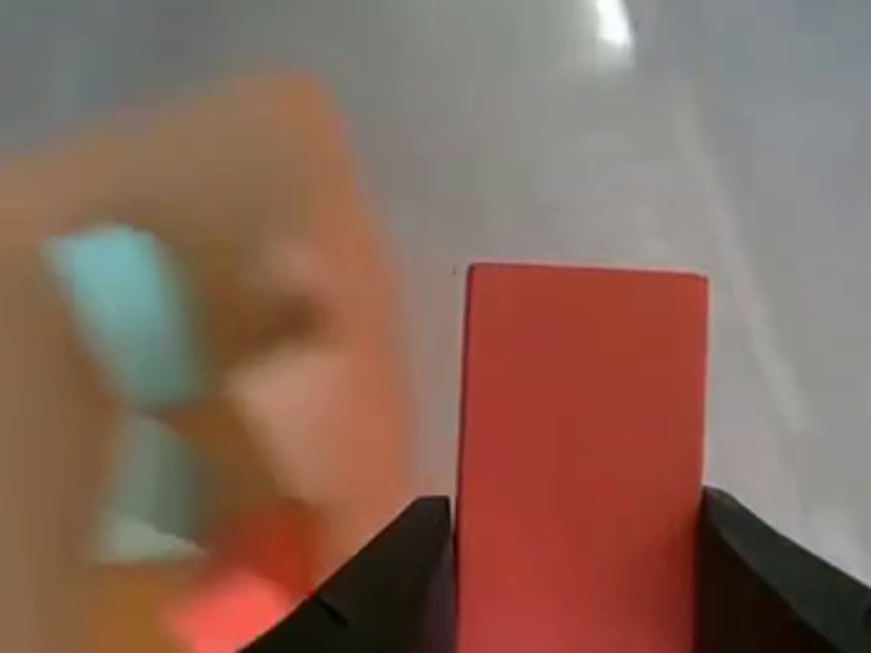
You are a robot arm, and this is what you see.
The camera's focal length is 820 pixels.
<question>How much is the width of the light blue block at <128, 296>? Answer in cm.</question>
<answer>~3.6 cm</answer>
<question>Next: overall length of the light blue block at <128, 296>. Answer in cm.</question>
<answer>~5.9 cm</answer>
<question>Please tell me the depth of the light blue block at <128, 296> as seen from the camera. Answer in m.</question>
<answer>~0.258 m</answer>
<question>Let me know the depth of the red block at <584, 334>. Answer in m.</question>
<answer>~0.101 m</answer>
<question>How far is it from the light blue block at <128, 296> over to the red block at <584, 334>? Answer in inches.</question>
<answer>~7.9 in</answer>
